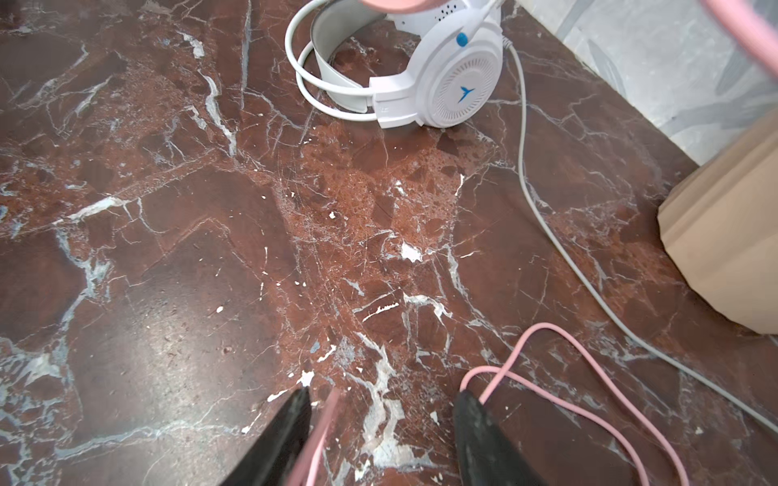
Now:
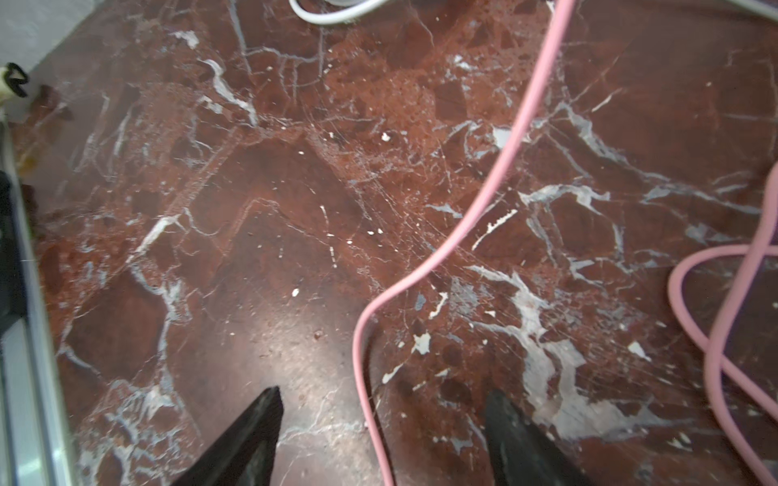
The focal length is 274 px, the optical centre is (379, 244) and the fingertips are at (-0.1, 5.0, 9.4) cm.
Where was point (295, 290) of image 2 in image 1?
[219, 308]
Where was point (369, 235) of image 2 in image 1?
[295, 284]
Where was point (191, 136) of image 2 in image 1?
[167, 136]
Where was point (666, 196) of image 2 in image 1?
[479, 326]
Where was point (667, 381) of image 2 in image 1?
[443, 440]
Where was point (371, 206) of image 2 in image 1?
[304, 263]
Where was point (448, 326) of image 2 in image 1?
[329, 371]
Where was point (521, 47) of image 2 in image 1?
[437, 196]
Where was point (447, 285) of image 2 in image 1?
[337, 340]
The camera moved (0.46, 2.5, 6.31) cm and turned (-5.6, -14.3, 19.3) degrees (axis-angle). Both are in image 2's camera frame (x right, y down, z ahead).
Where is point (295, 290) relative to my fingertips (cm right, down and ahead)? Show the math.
Match in image 1: (219, 308)
Lens distortion: small
Corrected for the turn = (219, 308) rotated by (5.6, 14.3, -19.3) degrees = (323, 309)
Parallax in x = 323 - 295 = 28 px
Pixels from centre = 323 - 379 = -56 px
Depth = (focal length * move right - pixels from centre * move ahead) / parallax = (274 * 0.46 - (-56) * 6.31) / 28 = (126.04 - (-353.36)) / 28 = 479.4 / 28 = 17.1 cm
Right of the camera: about -5.2 cm
Down from the camera: about 2.7 cm
From the fingertips = (right, down, depth) - fingertips = (-5.2, 2.7, 17.1) - (-0.1, 5.0, 9.4) = (-5.1, -2.3, 7.7) cm
Would the fingertips close on that exact spot? no
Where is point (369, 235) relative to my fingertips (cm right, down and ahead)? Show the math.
Match in image 1: (295, 284)
Lens distortion: small, but non-square pixels can throw off triangulation
Depth: about 17.1 cm
Right of the camera = (x - centre x) * depth / focal length = (369 - 379) * 17.1 / 274 = -0.6 cm
Down from the camera = (y - centre y) * depth / focal length = (235 - 244) * 17.1 / 274 = -0.6 cm
From the fingertips = (right, down, depth) - fingertips = (-0.6, -0.6, 17.1) - (-0.1, 5.0, 9.4) = (-0.5, -5.6, 7.7) cm
Would the fingertips close on that exact spot? no
